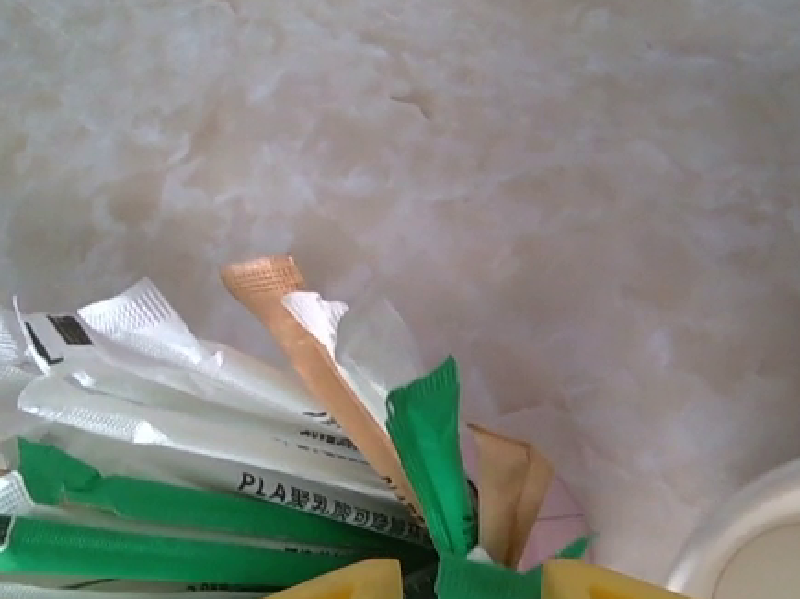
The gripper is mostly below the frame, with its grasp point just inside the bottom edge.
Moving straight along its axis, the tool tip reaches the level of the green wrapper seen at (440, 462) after 27 millimeters.
